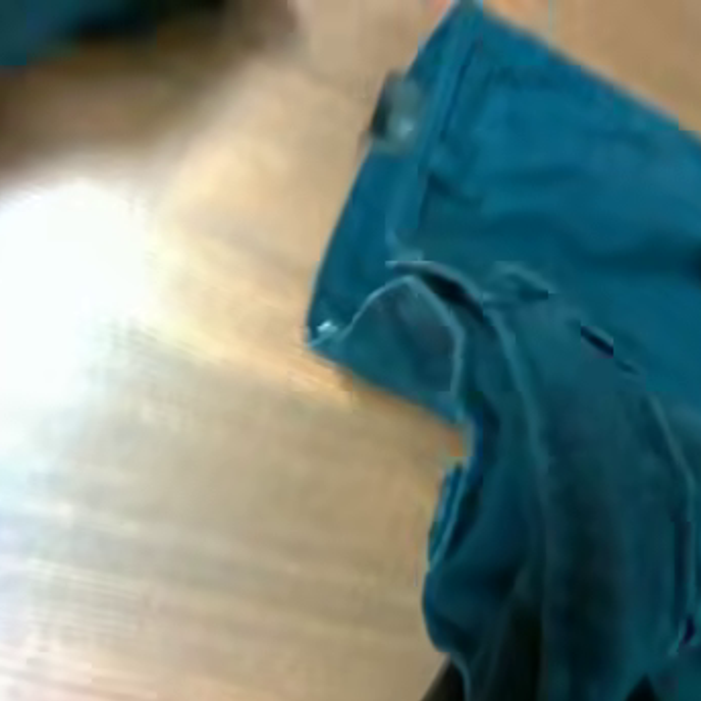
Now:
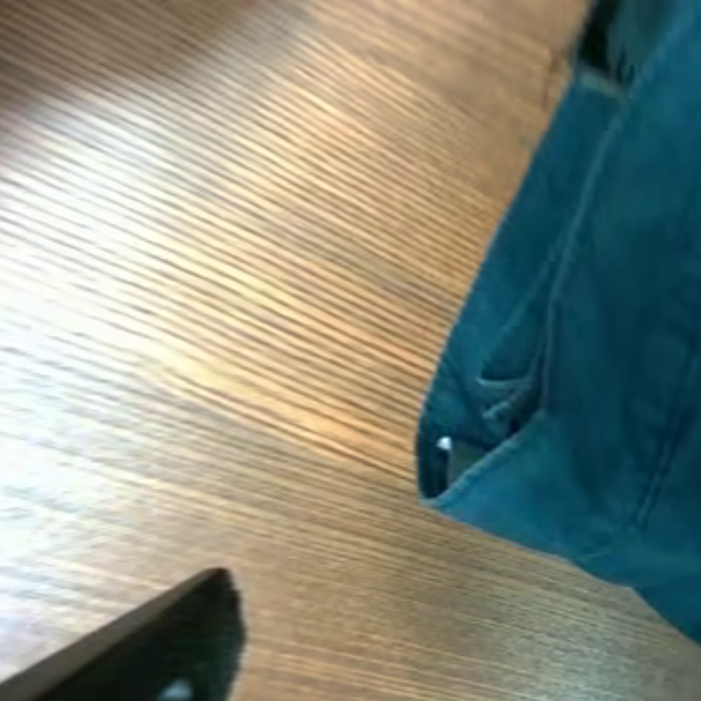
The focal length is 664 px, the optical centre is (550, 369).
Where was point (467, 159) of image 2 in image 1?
[317, 189]
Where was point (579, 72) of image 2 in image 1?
[379, 144]
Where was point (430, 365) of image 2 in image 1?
[300, 311]
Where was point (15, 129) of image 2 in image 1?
[38, 167]
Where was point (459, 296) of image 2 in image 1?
[316, 267]
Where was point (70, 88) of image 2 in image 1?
[75, 146]
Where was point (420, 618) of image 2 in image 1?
[301, 503]
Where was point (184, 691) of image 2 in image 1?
on the gripper
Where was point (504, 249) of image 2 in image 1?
[343, 237]
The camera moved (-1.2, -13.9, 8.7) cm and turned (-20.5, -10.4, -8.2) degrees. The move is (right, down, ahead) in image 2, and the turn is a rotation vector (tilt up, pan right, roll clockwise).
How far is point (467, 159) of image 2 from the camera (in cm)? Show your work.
Match in image 1: (317, 189)
Lens distortion: small
With the camera's turn undone = (317, 189) rotated by (20.5, 10.4, 8.2) degrees = (466, -120)
Disparity in y = -120 − 159 = -279 px
Pixels from centre = -120 − 369 = -489 px
Depth = (focal length × move down − pixels from centre × move ahead) ÷ disparity = (664 × (-13.9) − (-489) × 8.7) ÷ (-279) = (-9229.6 − (-4254.3)) ÷ (-279) = -4975.3 ÷ (-279) = 17.8 cm
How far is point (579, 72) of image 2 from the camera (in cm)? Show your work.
Match in image 1: (379, 144)
Lens distortion: small
With the camera's turn undone = (379, 144) rotated by (20.5, 10.4, 8.2) degrees = (539, -180)
Disparity in y = -180 − 72 = -252 px
Pixels from centre = -180 − 369 = -549 px
Depth = (focal length × move down − pixels from centre × move ahead) ÷ disparity = (664 × (-13.9) − (-549) × 8.7) ÷ (-252) = (-9229.6 − (-4776.3)) ÷ (-252) = -4453.3 ÷ (-252) = 17.7 cm
